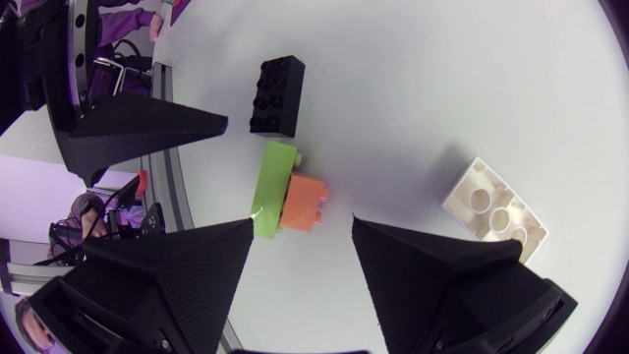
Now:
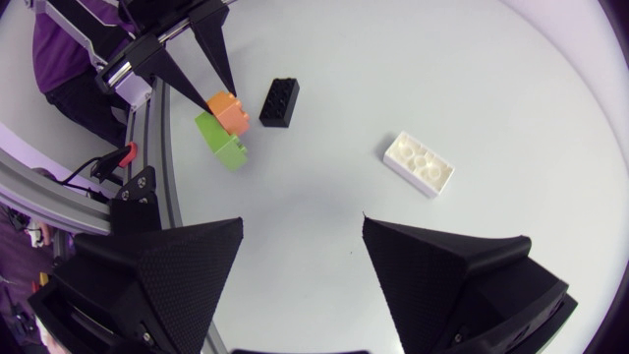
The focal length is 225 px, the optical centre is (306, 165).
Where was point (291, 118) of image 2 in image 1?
[297, 120]
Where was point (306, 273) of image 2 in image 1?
[325, 334]
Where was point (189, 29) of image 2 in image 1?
[186, 9]
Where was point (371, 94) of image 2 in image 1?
[418, 64]
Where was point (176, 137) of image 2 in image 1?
[183, 150]
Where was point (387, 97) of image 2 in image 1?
[447, 68]
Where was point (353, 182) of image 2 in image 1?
hidden
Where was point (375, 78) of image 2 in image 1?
[422, 31]
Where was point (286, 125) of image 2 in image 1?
[288, 133]
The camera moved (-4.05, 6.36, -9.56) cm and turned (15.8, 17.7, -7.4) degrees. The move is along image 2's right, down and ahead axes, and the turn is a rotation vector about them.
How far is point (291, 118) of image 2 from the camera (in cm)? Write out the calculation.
In image 1: (297, 120)
Lens distortion: small
Corrected for the turn = (297, 120) rotated by (-15.8, -17.7, 7.4) degrees = (227, 177)
Disparity in x = 227 - 291 = -64 px
Pixels from centre = 227 - 306 = -79 px
Depth = (focal length * move right - pixels from centre * move ahead) / disparity = (225 * (-4.05) - (-79) * (-9.56)) / (-64) = (-911.25 - 755.24) / (-64) = -1666.49 / (-64) = 26.0 cm
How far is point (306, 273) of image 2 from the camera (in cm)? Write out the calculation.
In image 1: (325, 334)
Lens distortion: too large to triangulate
Depth ≈ 18.9 cm
